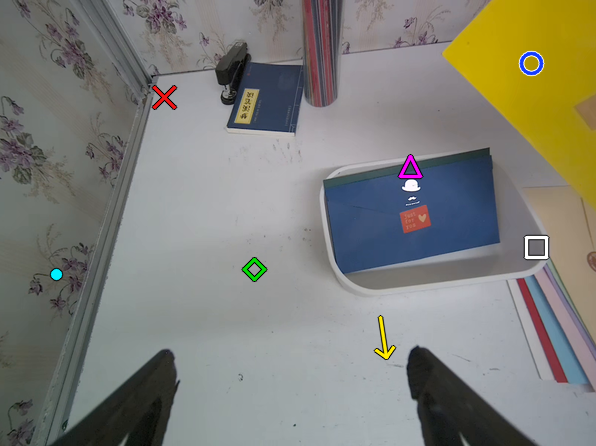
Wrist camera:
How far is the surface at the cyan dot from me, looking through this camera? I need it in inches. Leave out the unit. 14.4
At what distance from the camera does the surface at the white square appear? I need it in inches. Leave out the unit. 11.2
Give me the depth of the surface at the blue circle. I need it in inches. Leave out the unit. 6.5
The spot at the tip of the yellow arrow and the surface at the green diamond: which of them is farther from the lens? surface at the green diamond
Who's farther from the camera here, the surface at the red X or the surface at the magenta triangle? surface at the red X
